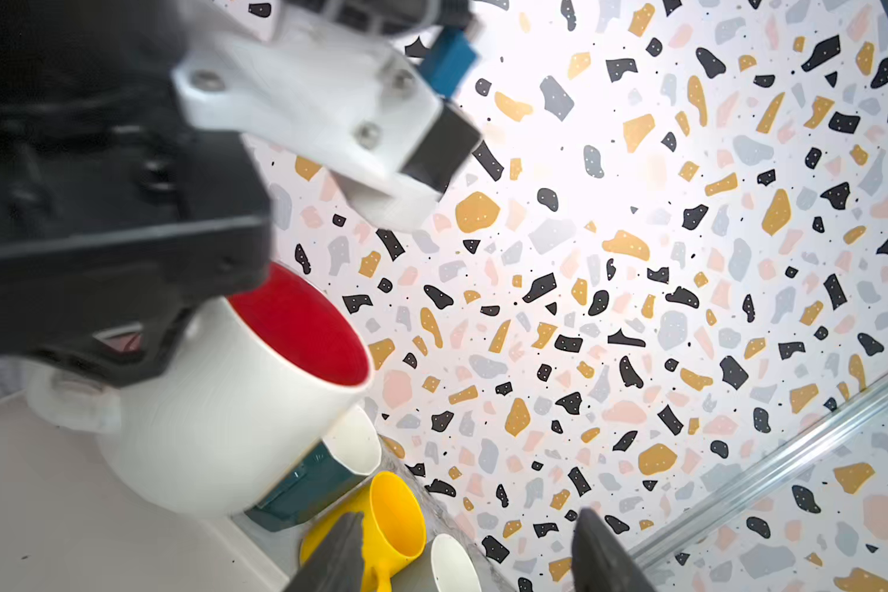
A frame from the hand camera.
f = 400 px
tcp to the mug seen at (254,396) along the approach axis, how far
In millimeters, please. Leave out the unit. 54
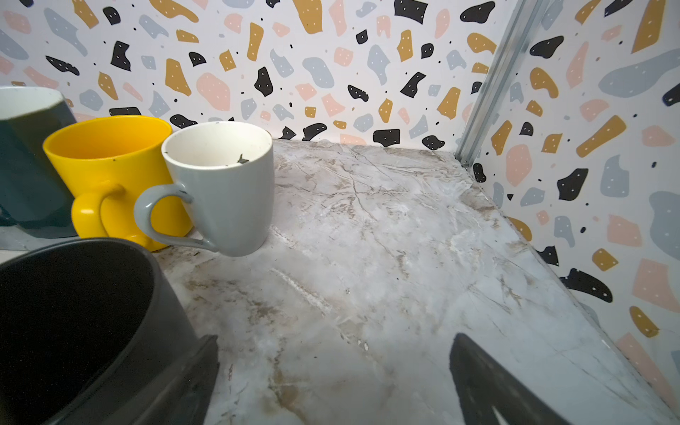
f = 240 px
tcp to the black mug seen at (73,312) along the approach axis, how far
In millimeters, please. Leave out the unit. 30
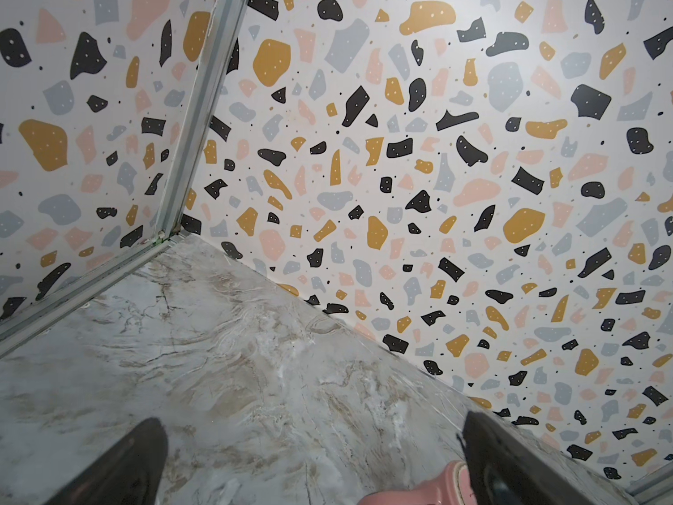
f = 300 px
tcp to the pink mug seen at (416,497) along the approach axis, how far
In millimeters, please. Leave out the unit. 102
